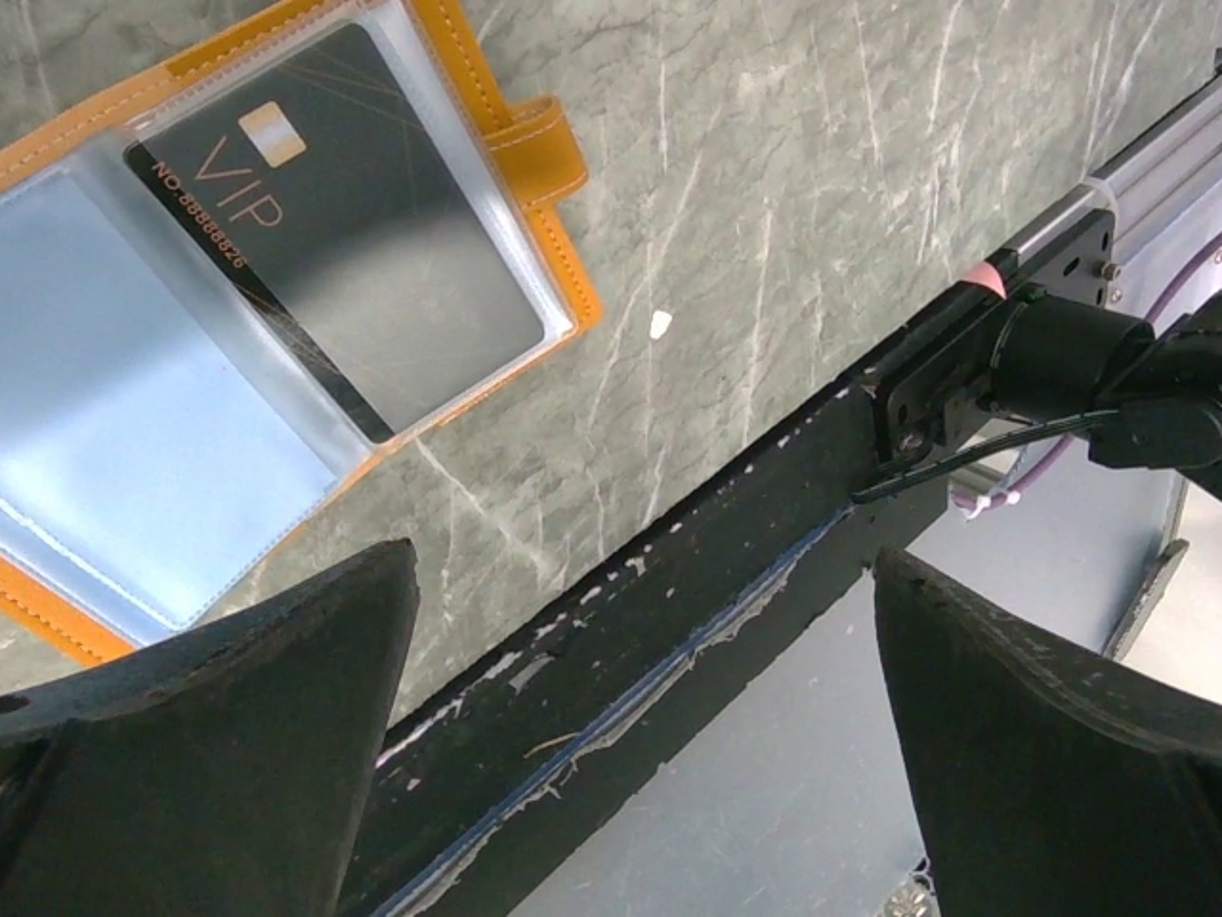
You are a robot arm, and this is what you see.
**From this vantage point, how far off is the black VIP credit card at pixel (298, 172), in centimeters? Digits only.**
17.4

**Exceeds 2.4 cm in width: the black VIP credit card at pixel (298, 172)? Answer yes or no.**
Yes.

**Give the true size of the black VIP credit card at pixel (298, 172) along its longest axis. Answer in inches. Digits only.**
3.4

